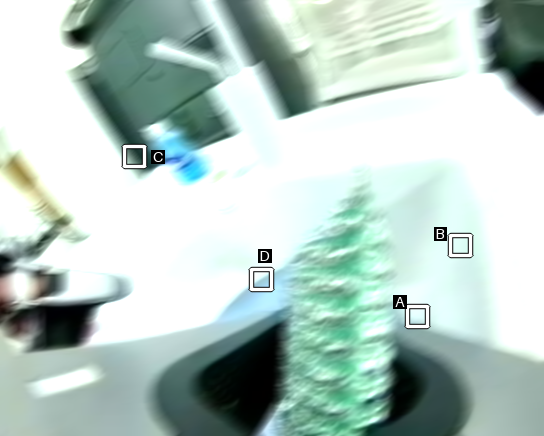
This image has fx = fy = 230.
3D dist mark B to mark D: 27.6 cm
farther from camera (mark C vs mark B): Mark C
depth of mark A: 19.2 cm
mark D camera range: 35.5 cm
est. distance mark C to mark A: 84.1 cm
